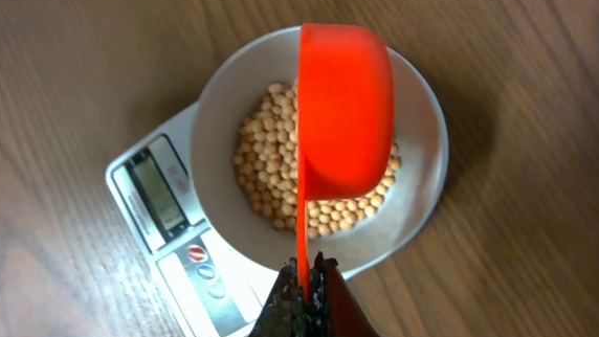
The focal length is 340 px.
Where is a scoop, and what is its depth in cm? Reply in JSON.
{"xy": [346, 76], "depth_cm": 9.5}
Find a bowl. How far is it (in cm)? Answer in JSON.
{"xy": [262, 64], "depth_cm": 17.5}
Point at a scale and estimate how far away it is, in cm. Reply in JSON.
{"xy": [215, 286], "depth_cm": 22.8}
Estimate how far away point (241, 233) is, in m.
0.17
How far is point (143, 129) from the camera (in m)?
0.26
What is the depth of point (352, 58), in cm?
9.7
